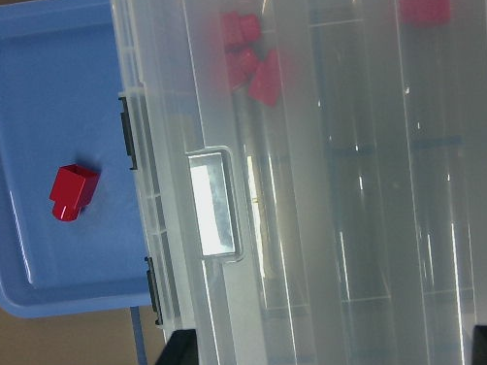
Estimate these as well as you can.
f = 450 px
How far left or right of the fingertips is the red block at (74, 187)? Left 248 mm.
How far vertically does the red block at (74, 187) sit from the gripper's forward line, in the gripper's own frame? Up 10 mm.
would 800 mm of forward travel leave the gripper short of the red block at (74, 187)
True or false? False.
